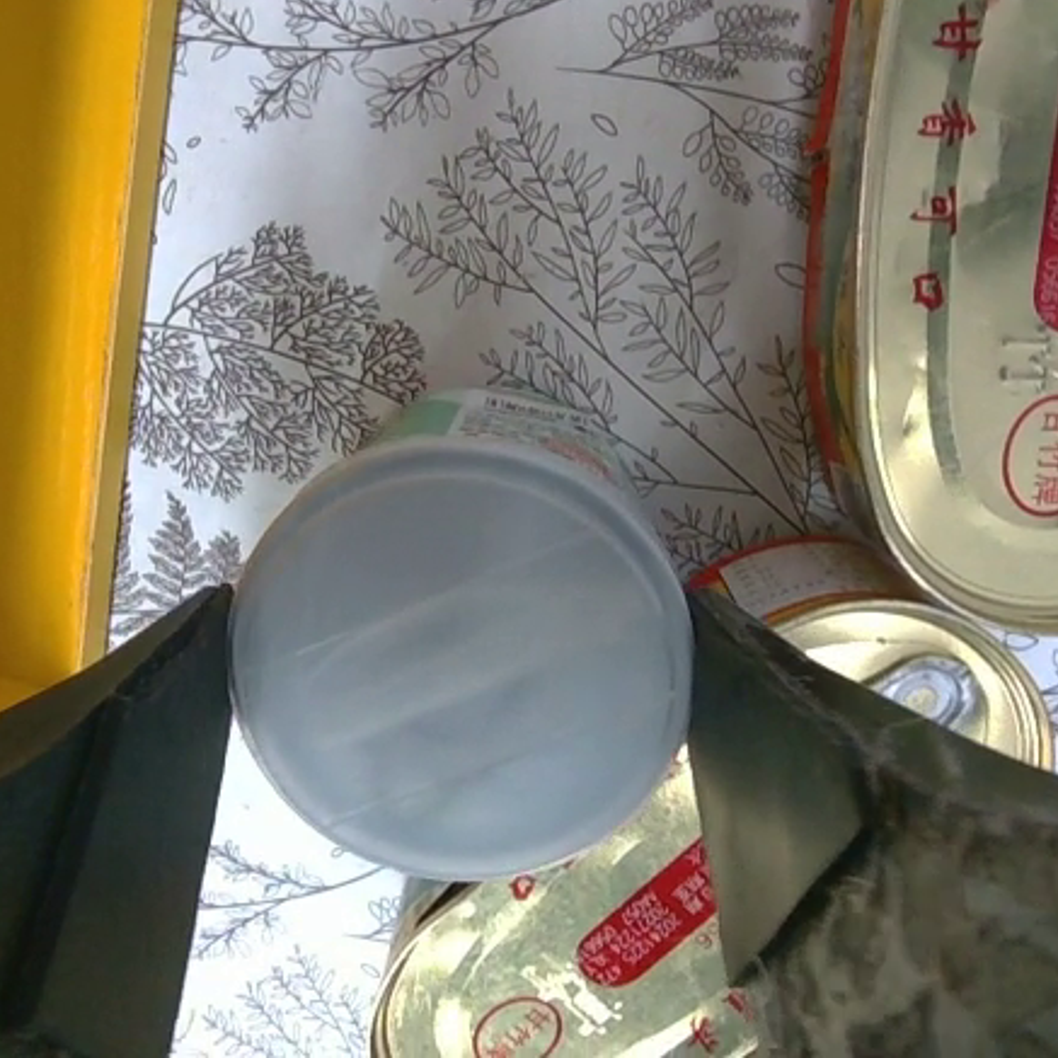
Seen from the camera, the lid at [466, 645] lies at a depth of 123 mm.
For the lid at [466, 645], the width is 61 mm.
